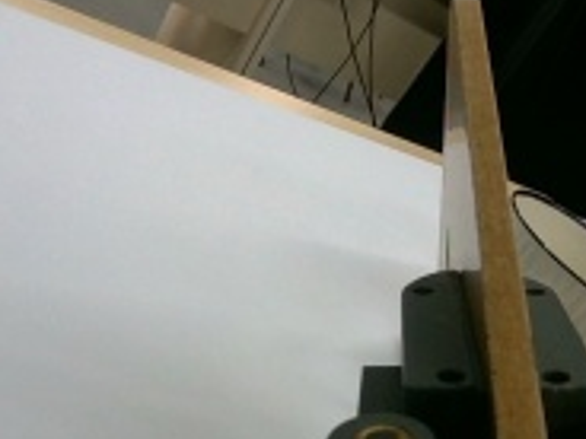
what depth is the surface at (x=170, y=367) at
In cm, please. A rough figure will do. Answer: That's 26 centimetres.
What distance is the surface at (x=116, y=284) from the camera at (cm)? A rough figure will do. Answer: Depth: 28 centimetres.
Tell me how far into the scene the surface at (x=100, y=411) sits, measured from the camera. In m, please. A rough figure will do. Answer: Depth: 0.23 metres.
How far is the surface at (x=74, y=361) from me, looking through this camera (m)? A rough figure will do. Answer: It's roughly 0.24 metres from the lens.
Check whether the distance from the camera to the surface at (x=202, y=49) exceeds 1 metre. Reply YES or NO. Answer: YES
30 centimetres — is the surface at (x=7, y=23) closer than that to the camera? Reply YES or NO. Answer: NO
